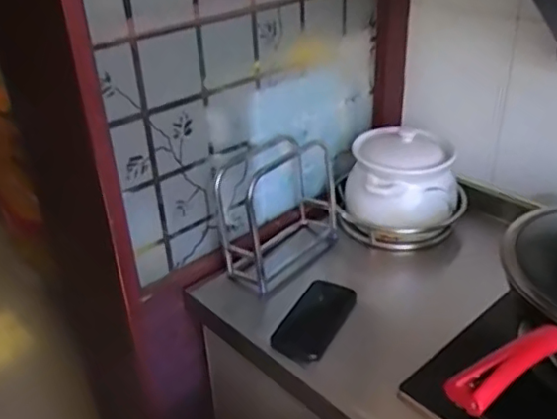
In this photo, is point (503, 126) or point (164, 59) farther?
point (503, 126)

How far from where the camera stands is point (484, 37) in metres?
1.060

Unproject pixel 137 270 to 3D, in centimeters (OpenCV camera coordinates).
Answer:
(-22.6, 9.7, 94.4)

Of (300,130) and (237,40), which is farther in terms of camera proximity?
(300,130)

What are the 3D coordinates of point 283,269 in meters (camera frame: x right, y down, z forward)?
(0.010, 0.105, 1.035)

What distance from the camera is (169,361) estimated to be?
1120 millimetres

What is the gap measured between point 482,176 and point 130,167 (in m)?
0.685

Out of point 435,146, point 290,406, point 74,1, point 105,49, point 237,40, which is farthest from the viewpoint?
point 290,406

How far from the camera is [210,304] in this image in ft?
3.443

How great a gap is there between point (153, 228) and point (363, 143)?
0.422m

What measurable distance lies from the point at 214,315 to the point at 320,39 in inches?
20.90

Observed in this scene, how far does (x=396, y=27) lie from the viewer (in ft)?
3.773

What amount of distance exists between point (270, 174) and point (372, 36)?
0.338 m

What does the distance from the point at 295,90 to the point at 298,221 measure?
259 mm

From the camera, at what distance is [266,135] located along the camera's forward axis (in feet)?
3.456

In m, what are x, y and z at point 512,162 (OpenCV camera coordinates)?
(0.451, -0.091, 1.137)

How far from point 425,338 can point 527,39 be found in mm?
595

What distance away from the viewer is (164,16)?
80.2 centimetres

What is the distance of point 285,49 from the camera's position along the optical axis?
100.2cm

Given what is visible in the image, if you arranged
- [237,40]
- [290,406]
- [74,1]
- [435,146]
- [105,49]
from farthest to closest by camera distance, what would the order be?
1. [290,406]
2. [435,146]
3. [237,40]
4. [105,49]
5. [74,1]

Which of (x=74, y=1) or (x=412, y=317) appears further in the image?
(x=412, y=317)

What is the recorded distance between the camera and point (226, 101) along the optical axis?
3.143ft

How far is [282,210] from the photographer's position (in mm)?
1142
